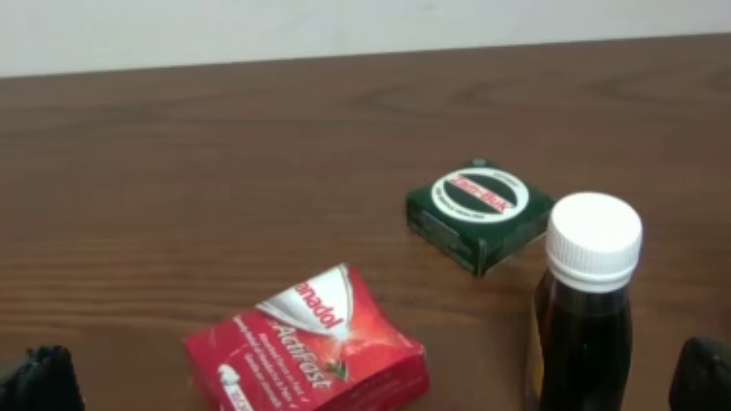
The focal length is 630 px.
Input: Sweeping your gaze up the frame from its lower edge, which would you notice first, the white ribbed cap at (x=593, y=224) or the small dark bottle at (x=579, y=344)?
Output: the small dark bottle
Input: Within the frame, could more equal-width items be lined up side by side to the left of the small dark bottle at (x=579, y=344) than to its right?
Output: yes
